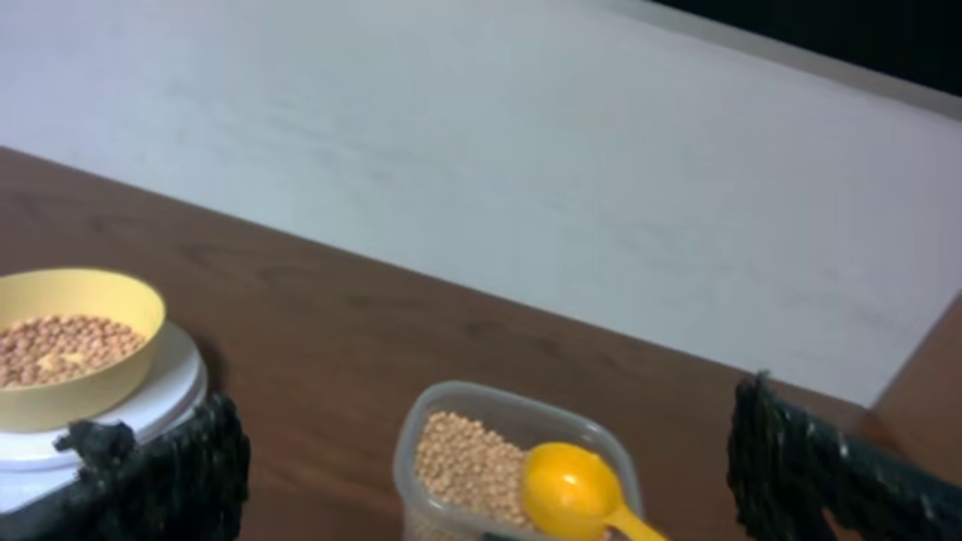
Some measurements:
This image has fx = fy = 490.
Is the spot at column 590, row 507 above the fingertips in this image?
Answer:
No.
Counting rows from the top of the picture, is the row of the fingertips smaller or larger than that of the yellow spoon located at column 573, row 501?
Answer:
The row number is smaller for the fingertips.
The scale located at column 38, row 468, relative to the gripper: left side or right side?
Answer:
Easy: left.
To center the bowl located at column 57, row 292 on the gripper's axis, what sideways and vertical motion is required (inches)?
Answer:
The alignment correction needed for the bowl located at column 57, row 292 in the tool frame is 11.4 in to the left and 3.3 in down.
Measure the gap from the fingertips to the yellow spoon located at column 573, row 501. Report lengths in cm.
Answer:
It's 24.9 cm.
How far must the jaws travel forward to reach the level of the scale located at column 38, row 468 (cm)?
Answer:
Around 12.9 cm forward.
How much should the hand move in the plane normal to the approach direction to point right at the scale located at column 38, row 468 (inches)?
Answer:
Move the gripper 9.8 in to the left and 5.8 in down.
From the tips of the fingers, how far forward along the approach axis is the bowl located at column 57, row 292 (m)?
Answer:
0.222 m forward.
